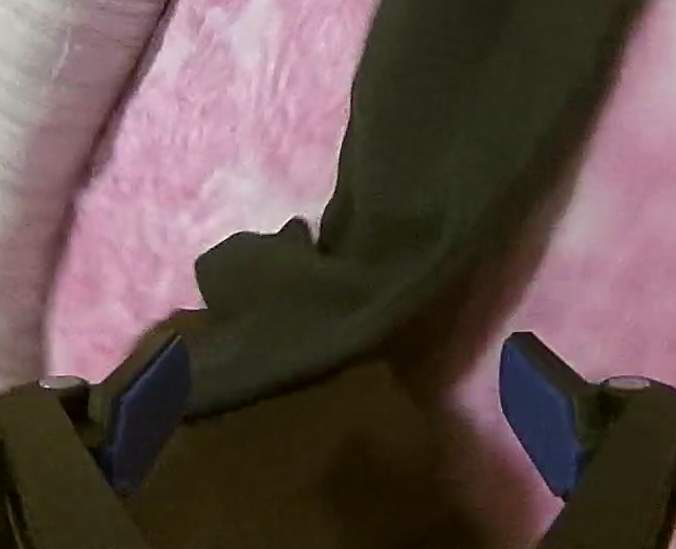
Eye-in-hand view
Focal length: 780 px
Q: Give me the range from the camera to the point at column 330, row 386. Give it in centimetres. Round it.
A: 24
Q: How far apart are the point at column 564, row 116 and the point at column 35, row 111 in real space, point to point? Give it in centimetres. Round it.
A: 39
Q: Range to the point at column 363, row 267? Give it in centimetres. Round it.
A: 24
Q: how far between the point at column 532, row 430 and the point at column 330, row 386
Give it in centimetres. Round it.
A: 12
